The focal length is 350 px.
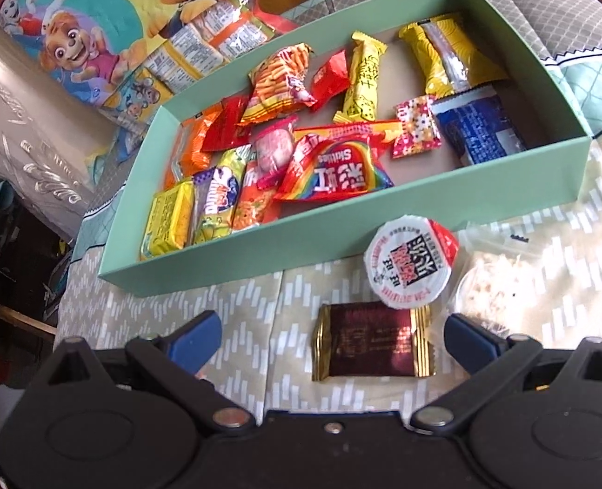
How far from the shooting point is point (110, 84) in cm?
43.4

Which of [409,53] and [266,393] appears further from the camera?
[409,53]

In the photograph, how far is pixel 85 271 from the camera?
44.0 cm

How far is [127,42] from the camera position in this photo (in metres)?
0.398

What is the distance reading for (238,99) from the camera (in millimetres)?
349

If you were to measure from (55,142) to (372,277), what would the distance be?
2.282ft

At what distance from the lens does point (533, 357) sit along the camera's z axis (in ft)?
0.223

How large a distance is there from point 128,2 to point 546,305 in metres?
0.578

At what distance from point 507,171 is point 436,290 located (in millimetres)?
70

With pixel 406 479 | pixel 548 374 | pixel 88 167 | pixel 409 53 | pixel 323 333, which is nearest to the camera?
pixel 406 479

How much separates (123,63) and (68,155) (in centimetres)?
29.6

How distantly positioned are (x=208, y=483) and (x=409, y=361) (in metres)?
0.155

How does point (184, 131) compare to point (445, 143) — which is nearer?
point (445, 143)

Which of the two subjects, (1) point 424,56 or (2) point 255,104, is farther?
(2) point 255,104

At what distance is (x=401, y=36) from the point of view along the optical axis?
0.289 meters

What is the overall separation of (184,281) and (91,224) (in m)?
0.368

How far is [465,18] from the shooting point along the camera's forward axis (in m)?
0.257

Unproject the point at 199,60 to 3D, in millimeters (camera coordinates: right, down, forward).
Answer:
(-146, -252, 419)

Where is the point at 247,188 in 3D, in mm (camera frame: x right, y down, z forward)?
(-44, -45, 280)

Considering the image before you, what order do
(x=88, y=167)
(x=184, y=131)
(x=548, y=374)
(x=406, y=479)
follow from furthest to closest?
(x=88, y=167), (x=184, y=131), (x=548, y=374), (x=406, y=479)

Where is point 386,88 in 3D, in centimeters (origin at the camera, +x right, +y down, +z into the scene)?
(7.4, -13.8, 27.7)

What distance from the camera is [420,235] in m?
0.174

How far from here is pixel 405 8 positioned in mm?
272
